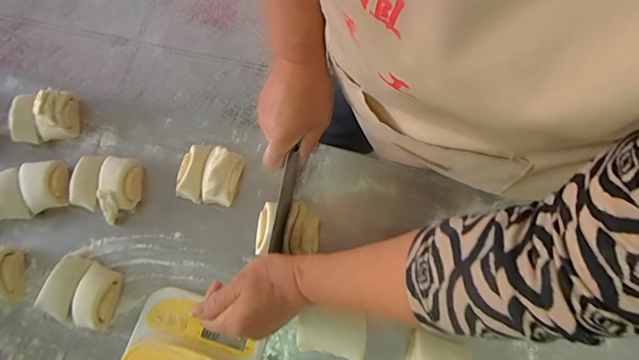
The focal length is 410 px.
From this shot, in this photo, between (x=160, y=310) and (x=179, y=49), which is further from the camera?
(x=179, y=49)

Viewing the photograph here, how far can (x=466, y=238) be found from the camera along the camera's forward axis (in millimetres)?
278

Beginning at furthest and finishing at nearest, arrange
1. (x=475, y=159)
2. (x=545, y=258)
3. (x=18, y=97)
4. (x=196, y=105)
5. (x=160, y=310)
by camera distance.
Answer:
(x=196, y=105), (x=18, y=97), (x=160, y=310), (x=475, y=159), (x=545, y=258)

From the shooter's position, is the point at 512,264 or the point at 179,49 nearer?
the point at 512,264

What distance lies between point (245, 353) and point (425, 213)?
10.70 inches

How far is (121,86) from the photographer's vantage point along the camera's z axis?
4.665ft

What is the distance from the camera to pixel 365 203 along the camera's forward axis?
521mm

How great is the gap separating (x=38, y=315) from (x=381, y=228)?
16.88 inches

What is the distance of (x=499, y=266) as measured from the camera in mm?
246

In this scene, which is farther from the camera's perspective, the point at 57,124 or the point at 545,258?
the point at 57,124

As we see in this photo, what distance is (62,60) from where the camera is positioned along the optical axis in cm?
145.7

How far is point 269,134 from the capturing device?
1.464ft

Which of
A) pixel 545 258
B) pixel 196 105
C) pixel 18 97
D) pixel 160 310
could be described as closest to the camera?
pixel 545 258

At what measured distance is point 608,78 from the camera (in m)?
0.138

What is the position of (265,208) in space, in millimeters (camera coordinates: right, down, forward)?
(-66, 35, 504)

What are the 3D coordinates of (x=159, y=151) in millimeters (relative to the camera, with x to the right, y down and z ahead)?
(-211, -37, 539)

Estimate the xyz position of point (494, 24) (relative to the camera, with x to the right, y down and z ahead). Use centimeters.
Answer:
(6.5, -5.7, 15.2)

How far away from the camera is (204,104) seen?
4.603 feet

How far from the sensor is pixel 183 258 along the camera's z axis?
507mm

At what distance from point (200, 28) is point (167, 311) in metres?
1.246

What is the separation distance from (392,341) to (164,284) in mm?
282

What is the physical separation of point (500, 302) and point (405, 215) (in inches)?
10.83

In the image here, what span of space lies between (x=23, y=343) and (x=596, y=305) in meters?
0.581
